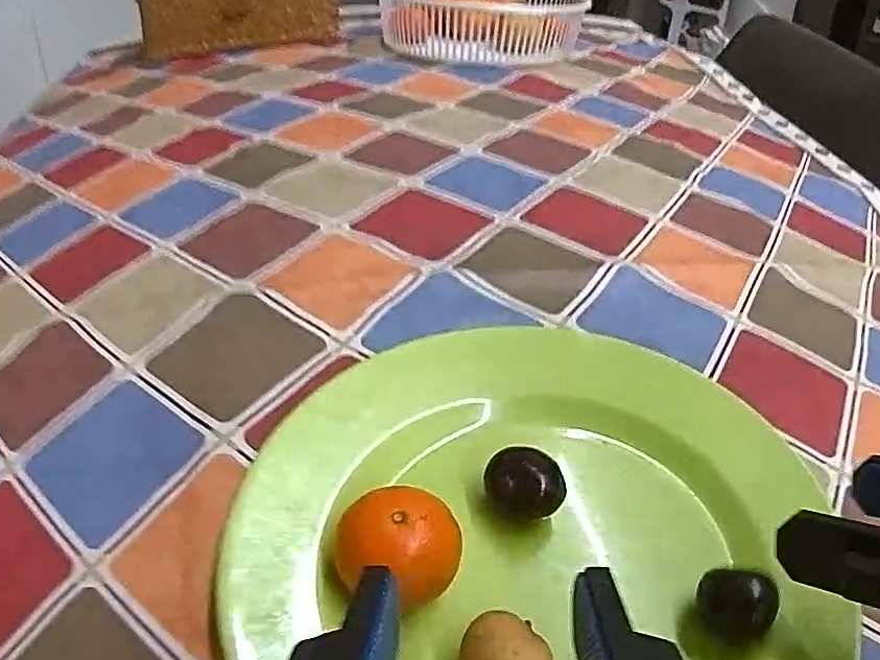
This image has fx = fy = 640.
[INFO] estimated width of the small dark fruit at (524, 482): 2.6 centimeters.
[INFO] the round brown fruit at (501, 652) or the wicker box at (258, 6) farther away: The wicker box.
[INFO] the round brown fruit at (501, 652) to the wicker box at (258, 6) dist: 78.2 centimeters.
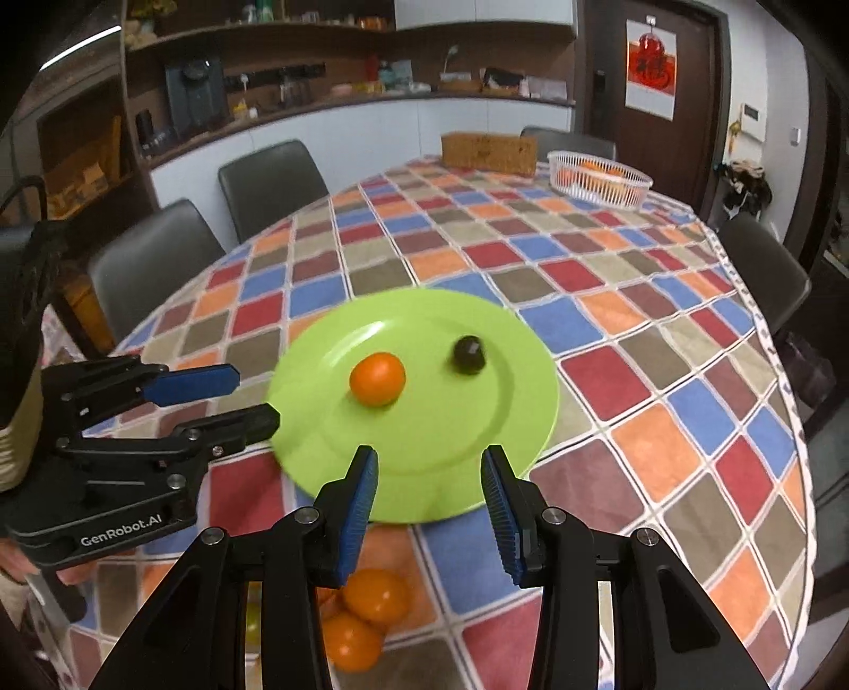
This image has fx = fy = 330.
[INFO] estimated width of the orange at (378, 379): 4.1 centimeters.
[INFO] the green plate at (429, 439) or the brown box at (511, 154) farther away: The brown box.
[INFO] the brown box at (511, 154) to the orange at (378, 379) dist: 76.9 centimeters.
